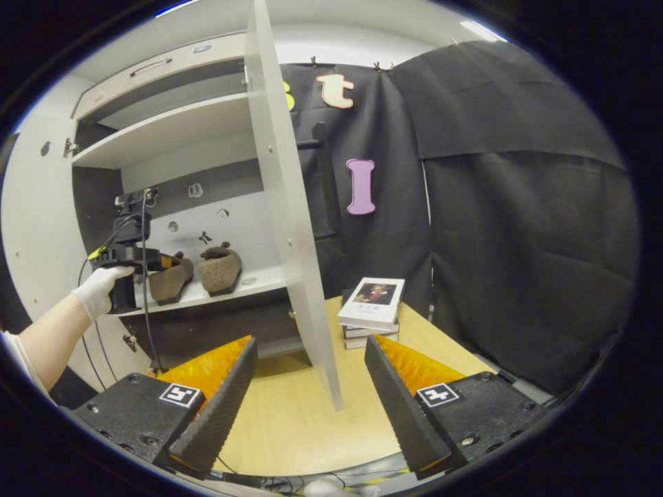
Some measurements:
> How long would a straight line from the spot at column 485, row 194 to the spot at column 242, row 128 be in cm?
91.0
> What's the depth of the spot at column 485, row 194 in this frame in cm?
70.1
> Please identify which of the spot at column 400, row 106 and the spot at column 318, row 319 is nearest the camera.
spot at column 318, row 319
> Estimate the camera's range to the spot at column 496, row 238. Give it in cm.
70.6
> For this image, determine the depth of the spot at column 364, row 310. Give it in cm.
65.4
